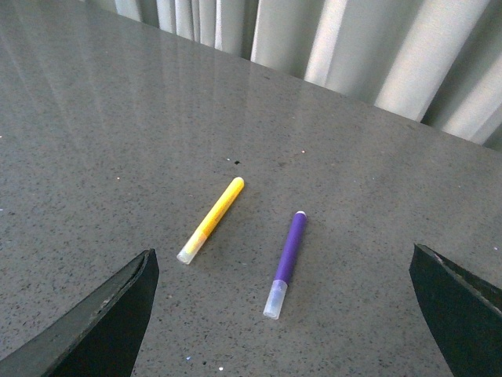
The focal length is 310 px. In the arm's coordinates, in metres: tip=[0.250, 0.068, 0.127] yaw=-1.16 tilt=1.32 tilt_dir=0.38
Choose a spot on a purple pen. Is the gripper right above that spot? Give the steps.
Purple pen: pixel (288, 258)
Spot straight below the gripper: below the image
Gap right in the image ≈ 0.057 m
Gap up in the image ≈ 0.134 m
Image right, in the arm's axes = (cos(yaw), sin(yaw)) = (cos(-1.16), sin(-1.16)) = (0.399, -0.917)
Image up, in the arm's axes = (-sin(yaw), cos(yaw)) = (0.917, 0.399)
Move = gap right × image right + gap up × image up = 0.057 × (0.399, -0.917) + 0.134 × (0.917, 0.399) = (0.146, 0.001) m
Goal = tip + move = (0.250, 0.068) + (0.146, 0.001) = (0.396, 0.069) m
Length of the move = √(0.146² + 0.001²) = 0.146 m
Lined up (within 0.02 m)? 0.146 ≥ 0.02, so no
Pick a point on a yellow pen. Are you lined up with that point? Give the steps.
Yellow pen: pixel (190, 249)
Spot straight below the gripper: below the image
Gap right in the image ≈ -0.048 m
Gap up in the image ≈ 0.136 m
Image right, in the arm's axes = (cos(yaw), sin(yaw)) = (cos(-1.16), sin(-1.16)) = (0.399, -0.917)
Image up, in the arm's axes = (-sin(yaw), cos(yaw)) = (0.917, 0.399)
Move = gap right × image right + gap up × image up = -0.048 × (0.399, -0.917) + 0.136 × (0.917, 0.399) = (0.106, 0.098) m
Goal = tip + move = (0.250, 0.068) + (0.106, 0.098) = (0.356, 0.166) m
Length of the move = √(0.106² + 0.098²) = 0.144 m
Lined up (within 0.02 m)? 0.144 ≥ 0.02, so no
